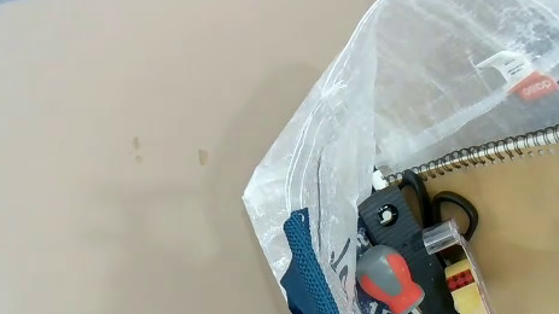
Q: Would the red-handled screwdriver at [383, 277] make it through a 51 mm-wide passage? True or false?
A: True.
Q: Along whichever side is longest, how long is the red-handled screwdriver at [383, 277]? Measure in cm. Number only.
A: 4.5
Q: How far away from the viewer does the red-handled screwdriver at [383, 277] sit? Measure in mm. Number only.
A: 250
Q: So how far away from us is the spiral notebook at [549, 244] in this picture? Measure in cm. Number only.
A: 26.5
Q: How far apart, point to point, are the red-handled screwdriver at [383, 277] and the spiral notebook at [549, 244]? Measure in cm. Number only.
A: 11.5
